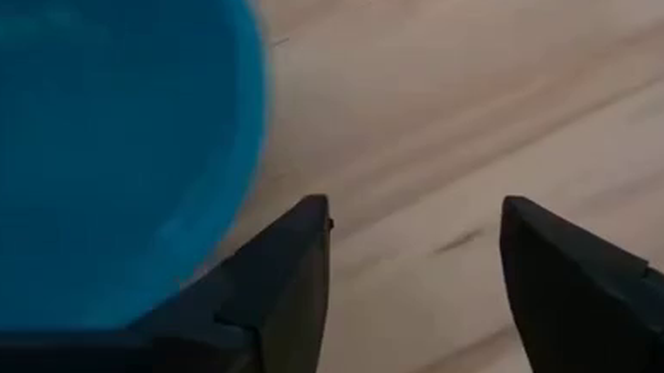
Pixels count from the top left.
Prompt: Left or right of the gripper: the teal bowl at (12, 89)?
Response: left

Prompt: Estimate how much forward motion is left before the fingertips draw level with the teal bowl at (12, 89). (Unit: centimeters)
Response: 11.4

